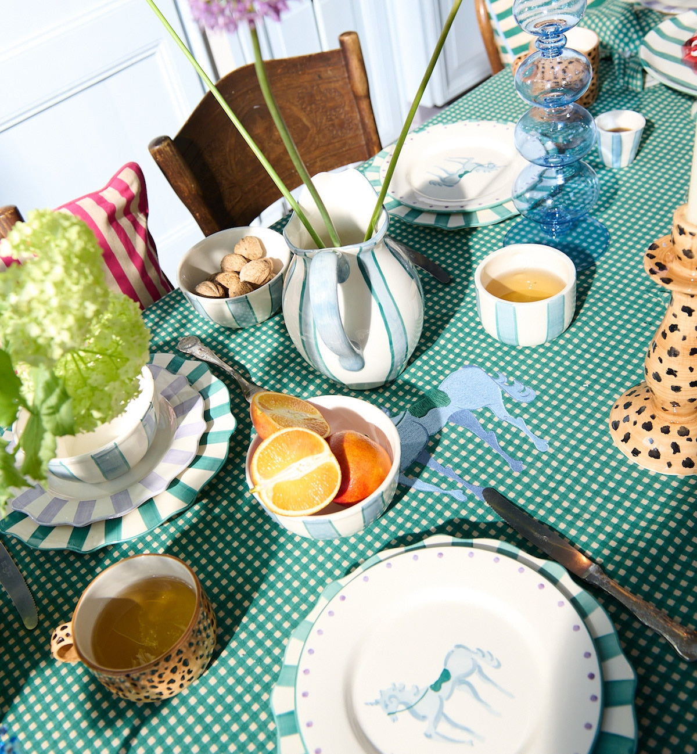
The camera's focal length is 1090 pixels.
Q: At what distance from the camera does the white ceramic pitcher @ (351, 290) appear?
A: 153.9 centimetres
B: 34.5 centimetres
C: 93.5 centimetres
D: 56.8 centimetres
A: C
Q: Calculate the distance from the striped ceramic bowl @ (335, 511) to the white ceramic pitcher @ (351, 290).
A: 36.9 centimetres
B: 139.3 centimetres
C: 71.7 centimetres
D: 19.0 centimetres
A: D
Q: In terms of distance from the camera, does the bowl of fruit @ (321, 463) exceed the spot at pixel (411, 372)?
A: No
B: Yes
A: A
